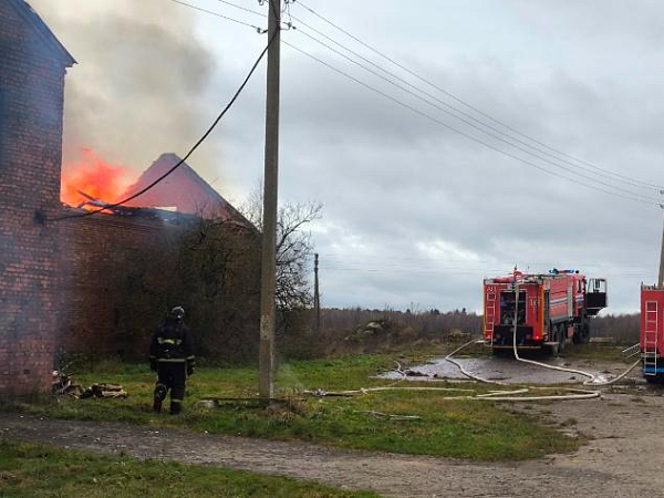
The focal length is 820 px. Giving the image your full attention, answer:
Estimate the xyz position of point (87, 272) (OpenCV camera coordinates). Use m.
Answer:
(-6.92, 0.67, 23.06)

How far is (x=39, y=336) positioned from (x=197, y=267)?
9.85 meters

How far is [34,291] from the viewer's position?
1372cm

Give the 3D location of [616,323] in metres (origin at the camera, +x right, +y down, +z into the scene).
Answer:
(17.19, 4.51, 49.61)

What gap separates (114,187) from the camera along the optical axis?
21.7 metres

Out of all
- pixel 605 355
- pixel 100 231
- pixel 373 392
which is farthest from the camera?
pixel 605 355

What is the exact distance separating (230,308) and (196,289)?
1.21 meters

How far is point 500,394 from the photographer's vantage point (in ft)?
55.7

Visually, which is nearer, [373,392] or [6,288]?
[6,288]

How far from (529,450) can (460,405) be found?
14.2 feet

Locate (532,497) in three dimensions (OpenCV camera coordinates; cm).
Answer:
(191, 237, 782)

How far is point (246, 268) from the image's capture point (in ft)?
80.5

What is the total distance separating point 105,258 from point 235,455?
1489cm

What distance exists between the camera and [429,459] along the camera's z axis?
9865mm

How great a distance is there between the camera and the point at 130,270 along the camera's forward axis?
23482mm

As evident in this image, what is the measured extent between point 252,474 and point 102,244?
16.2 m

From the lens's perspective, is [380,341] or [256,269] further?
[380,341]

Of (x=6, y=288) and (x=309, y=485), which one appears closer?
(x=309, y=485)

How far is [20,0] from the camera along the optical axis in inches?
532

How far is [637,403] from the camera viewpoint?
53.6ft

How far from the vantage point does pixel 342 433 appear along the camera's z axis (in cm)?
1124

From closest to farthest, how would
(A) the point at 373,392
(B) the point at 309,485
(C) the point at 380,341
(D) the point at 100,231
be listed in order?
(B) the point at 309,485
(A) the point at 373,392
(D) the point at 100,231
(C) the point at 380,341

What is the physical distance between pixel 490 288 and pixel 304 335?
6441 millimetres
